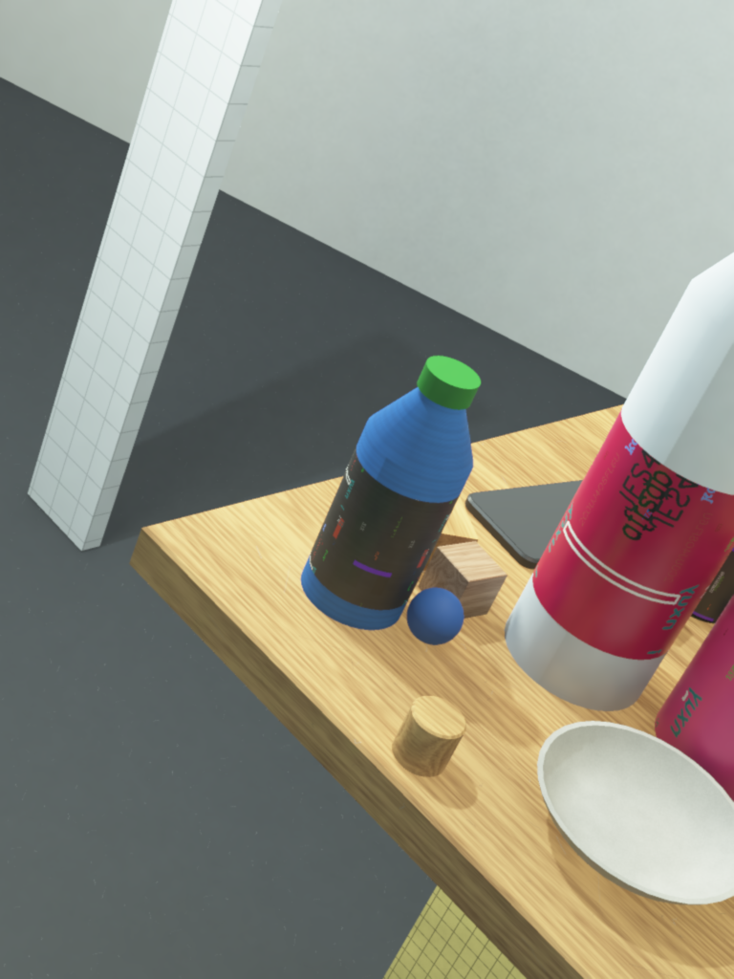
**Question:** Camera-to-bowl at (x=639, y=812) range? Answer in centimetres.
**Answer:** 74.4 centimeters.

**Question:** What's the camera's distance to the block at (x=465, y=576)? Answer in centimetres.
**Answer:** 81.3 centimeters.

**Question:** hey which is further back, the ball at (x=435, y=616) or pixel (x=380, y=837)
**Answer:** Pixel (x=380, y=837).

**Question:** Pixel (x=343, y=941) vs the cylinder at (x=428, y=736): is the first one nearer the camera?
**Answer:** Nope.

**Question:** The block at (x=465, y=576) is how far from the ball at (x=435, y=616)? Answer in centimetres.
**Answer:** 4.1 centimeters.

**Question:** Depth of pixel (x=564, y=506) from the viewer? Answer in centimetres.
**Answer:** 97.0 centimeters.

